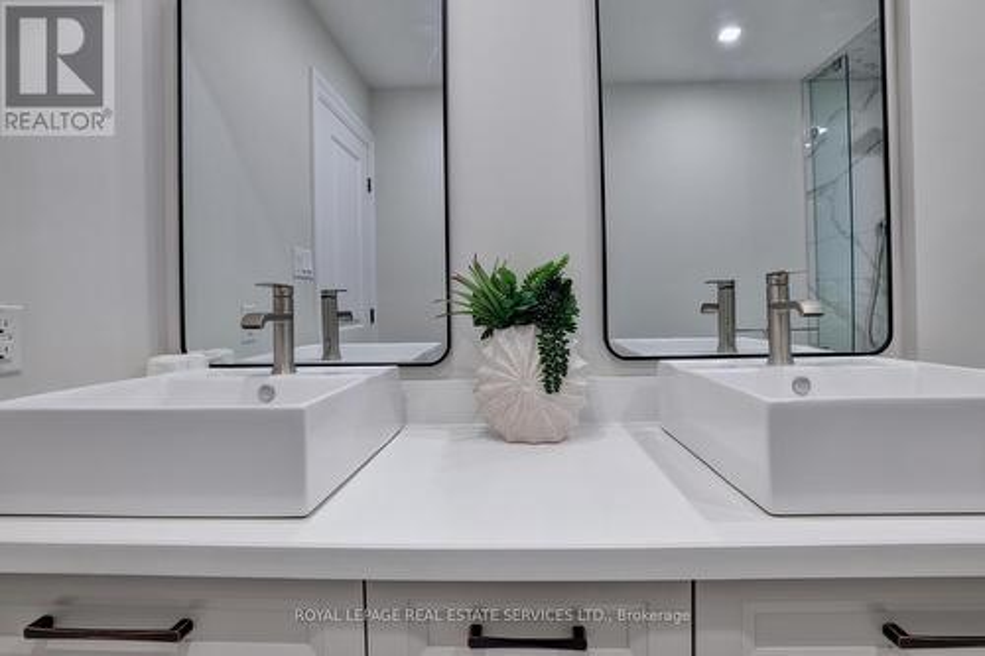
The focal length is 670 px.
<question>3 in: is the white textured vase near (526, 391) wider than that?
(a) Yes (b) No</question>
<answer>(a)</answer>
<question>wondering how long the potted artificial plant near (525, 349) is
(a) 11.7 in (b) 6.3 in</question>
<answer>(a)</answer>
<question>what depth is the black cabinet handle near (105, 633) at
(a) 29.1 in (b) 17.6 in</question>
<answer>(a)</answer>
<question>Between the cabinet drawer near (528, 619) and the white textured vase near (526, 391), which is nearer the lens?
(a) the cabinet drawer (b) the white textured vase</question>
<answer>(a)</answer>
<question>What would the cabinet drawer near (528, 619) measure tip to tip?
(a) 21.3 in (b) 5.5 in (c) 8.7 in (d) 13.6 in</question>
<answer>(d)</answer>
